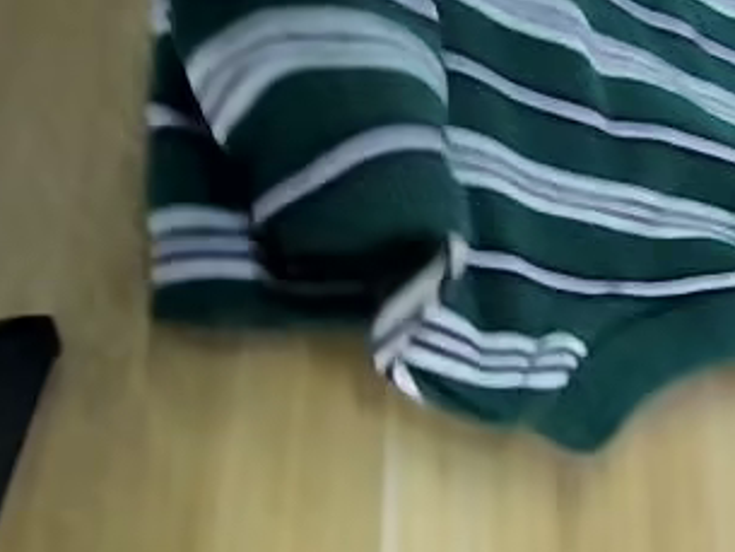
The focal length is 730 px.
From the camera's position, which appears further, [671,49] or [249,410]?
[671,49]

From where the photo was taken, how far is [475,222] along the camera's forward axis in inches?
5.37

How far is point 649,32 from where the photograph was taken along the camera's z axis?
176 millimetres

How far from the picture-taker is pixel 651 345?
156 millimetres

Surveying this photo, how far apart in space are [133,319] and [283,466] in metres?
0.03

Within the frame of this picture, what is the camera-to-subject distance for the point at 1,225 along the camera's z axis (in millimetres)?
102

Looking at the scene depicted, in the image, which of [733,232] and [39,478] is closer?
[39,478]

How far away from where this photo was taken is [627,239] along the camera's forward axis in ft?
0.52

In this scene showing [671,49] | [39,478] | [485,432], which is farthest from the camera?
[671,49]

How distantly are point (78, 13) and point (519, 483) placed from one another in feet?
0.36

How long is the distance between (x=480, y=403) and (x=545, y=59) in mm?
72

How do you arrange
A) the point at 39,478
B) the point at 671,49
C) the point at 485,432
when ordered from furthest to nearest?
the point at 671,49, the point at 485,432, the point at 39,478

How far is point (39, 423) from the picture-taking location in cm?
9.8

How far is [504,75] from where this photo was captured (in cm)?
14.6

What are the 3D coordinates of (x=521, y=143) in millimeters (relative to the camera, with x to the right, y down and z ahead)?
(30, -26, 146)

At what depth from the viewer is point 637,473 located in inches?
6.08

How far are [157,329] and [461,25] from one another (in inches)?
3.23

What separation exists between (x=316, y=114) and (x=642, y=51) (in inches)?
3.68

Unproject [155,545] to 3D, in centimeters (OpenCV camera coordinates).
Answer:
(-3.0, 3.8, 10.2)

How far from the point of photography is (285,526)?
112 mm

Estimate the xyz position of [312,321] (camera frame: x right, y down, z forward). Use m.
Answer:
(-0.009, 0.008, 0.119)

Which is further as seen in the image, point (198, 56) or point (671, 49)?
point (671, 49)

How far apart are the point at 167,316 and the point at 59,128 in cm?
3.2
